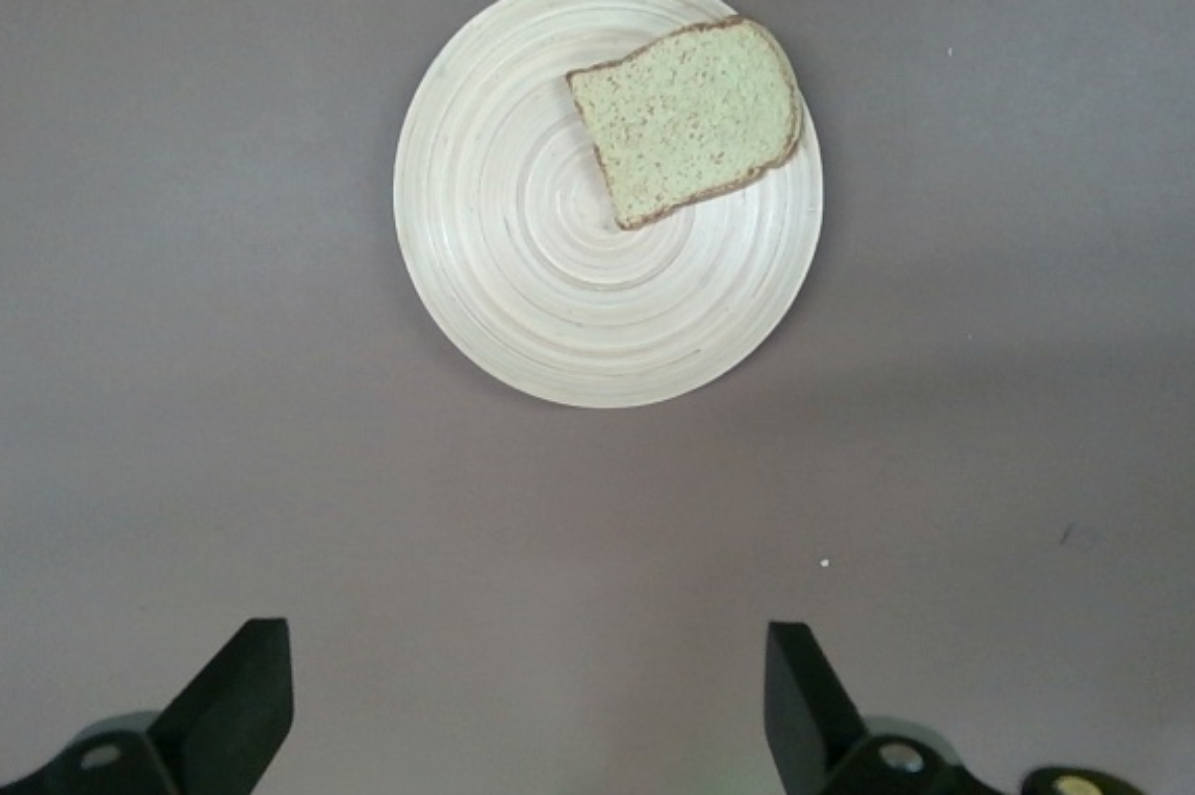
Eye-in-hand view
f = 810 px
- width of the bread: 0.141 m
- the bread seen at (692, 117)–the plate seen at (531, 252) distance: 0.151 m
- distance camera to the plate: 0.601 m
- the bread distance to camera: 0.546 m
